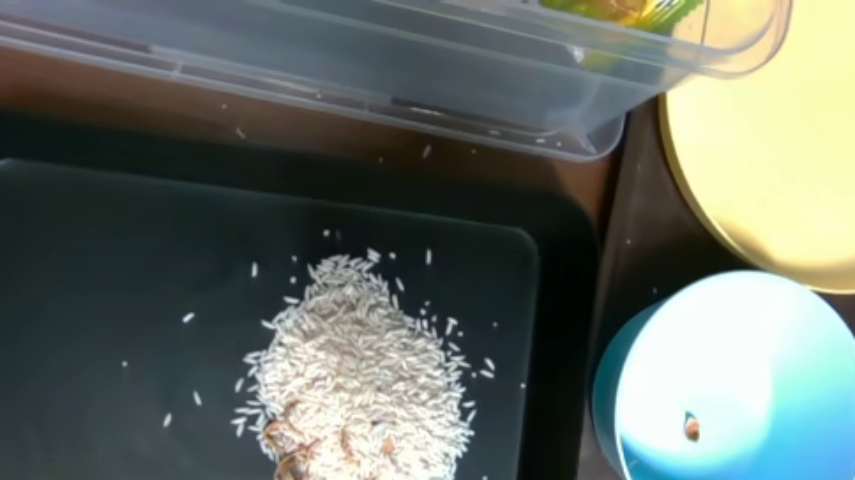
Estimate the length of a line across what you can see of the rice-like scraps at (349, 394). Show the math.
Real size ≈ 9.9 cm
Endpoints: (249, 390), (467, 400)
Size in the image = √((467 - 249)² + (400 - 390)²) = 218 px
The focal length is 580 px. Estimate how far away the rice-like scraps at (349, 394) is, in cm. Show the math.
Depth = focal length × real size / size in the image = 580 × 9.9 / 218 = 26.3 cm
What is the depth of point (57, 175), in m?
0.24
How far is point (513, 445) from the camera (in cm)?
27.2
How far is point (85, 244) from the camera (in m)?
0.24
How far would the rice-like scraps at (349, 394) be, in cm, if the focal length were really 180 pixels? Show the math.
Depth = focal length × real size / size in the image = 180 × 9.9 / 218 = 8.2 cm
